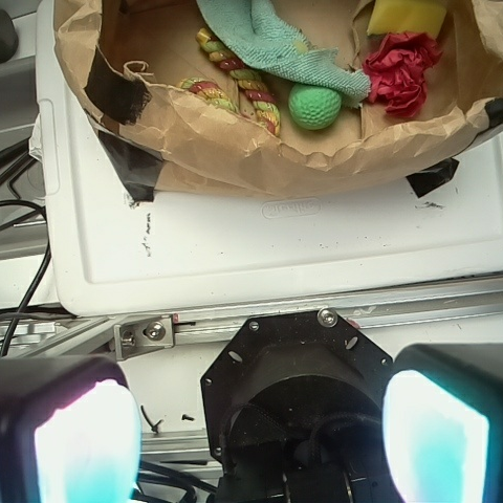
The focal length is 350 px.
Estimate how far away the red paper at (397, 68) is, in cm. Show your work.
Physical size ≈ 5.4 cm
Endpoints: (385, 106), (410, 33)
Size in the image = √((410 - 385)² + (106 - 33)²) = 77 px
Distance from the camera = focal length × physical size / size in the image = 350 × 5.4 / 77 = 24.5 cm
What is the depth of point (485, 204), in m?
0.284
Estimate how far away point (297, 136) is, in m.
0.287
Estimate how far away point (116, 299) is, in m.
0.307
